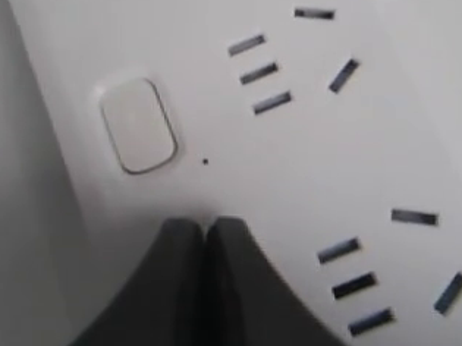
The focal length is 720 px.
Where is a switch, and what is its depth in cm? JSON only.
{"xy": [138, 125], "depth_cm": 12.7}
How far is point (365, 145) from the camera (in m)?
0.120
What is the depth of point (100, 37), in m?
0.131
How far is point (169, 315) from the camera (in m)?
0.086
